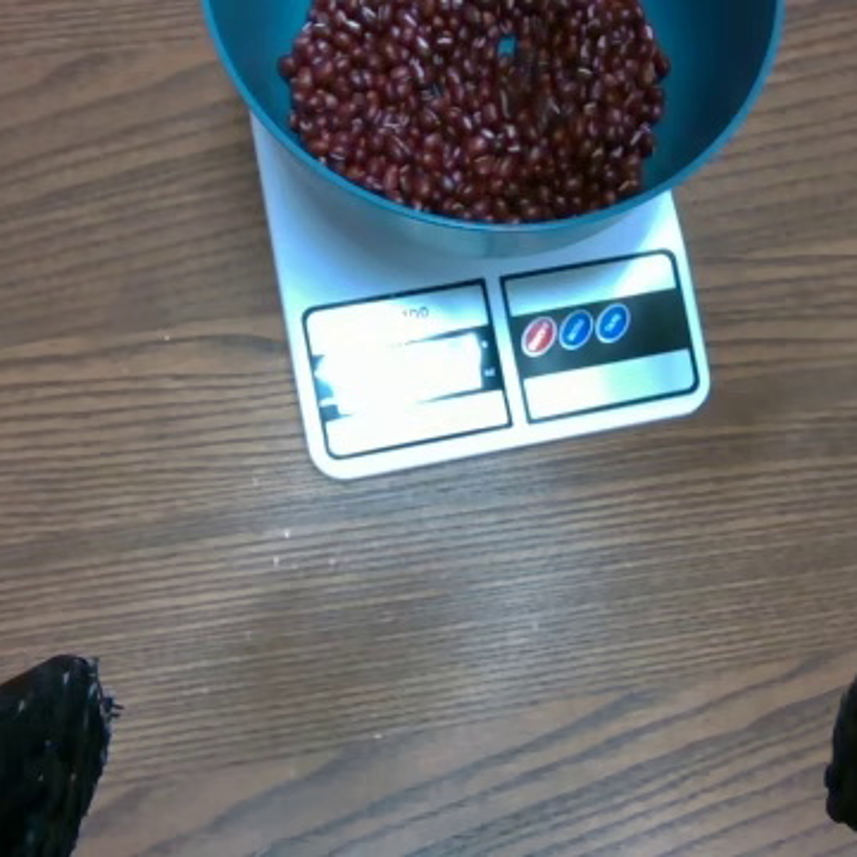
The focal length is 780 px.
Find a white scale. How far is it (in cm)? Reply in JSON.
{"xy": [467, 358], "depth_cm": 28.6}
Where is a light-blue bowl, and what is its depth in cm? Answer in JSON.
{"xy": [715, 34], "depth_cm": 25.1}
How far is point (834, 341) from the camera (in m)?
0.32
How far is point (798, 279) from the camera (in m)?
0.32
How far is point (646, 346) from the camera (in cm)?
29.3
